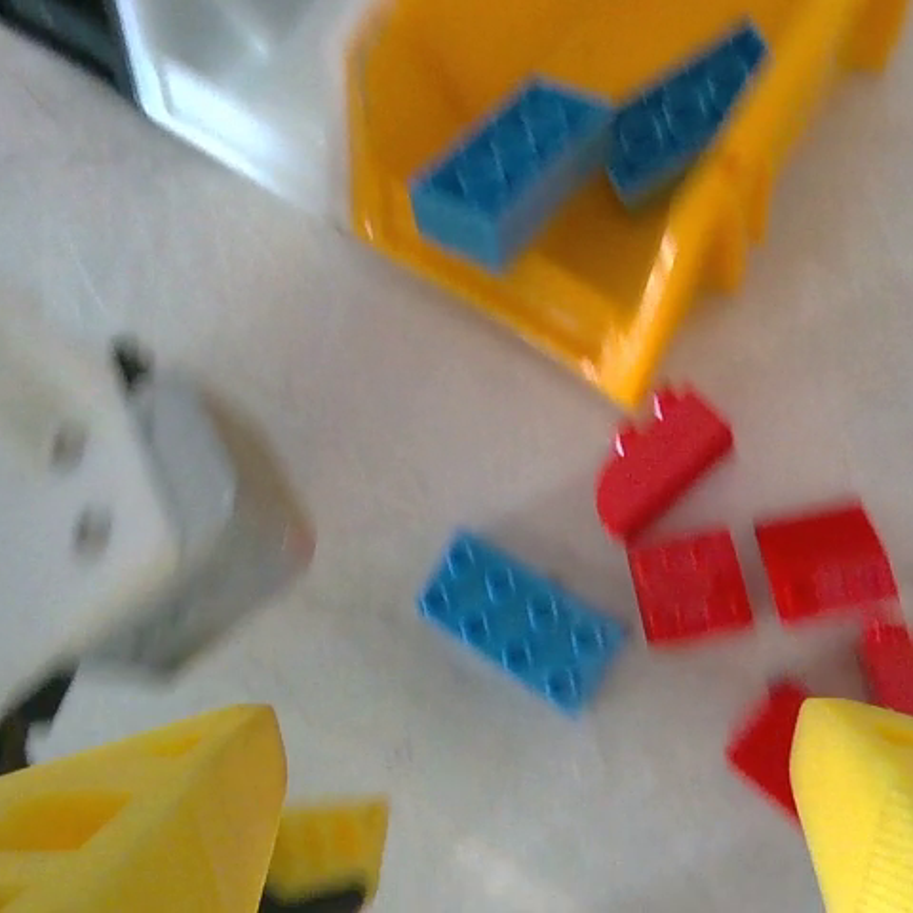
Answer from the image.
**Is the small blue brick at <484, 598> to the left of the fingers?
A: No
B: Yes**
B

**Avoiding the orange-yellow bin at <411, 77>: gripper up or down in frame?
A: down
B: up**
A

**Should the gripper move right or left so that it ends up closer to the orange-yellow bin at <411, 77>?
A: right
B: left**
B

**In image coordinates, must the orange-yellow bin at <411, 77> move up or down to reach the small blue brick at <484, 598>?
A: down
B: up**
A

